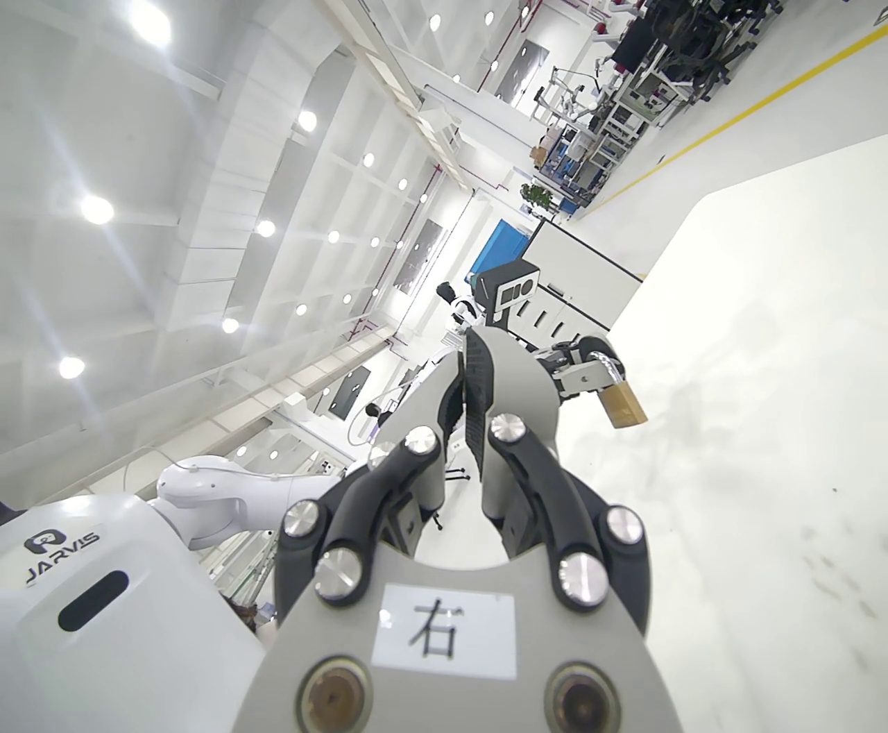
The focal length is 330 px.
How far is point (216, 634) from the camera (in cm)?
34.5
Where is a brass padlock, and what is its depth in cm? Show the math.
Location: (621, 405)
Edge pixels: (611, 386), (632, 425)
Span in pixels = √((632 − 611)² + (425 − 386)²) = 44 px
True span ≈ 3.5 cm
Distance from the camera = focal length × true span ÷ span in pixels = 330 × 3.5 ÷ 44 = 26.2 cm
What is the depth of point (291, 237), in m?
4.348
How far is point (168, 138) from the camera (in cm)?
260.1
